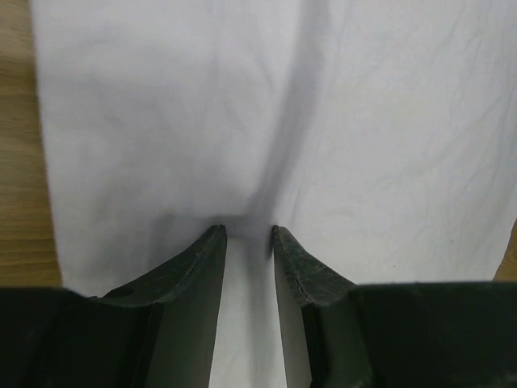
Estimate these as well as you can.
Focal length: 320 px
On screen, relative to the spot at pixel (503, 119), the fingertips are lower.
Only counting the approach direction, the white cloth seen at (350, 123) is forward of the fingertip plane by 5.7 centimetres.
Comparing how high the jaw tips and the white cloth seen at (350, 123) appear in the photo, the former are lower.
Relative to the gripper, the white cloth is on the right.
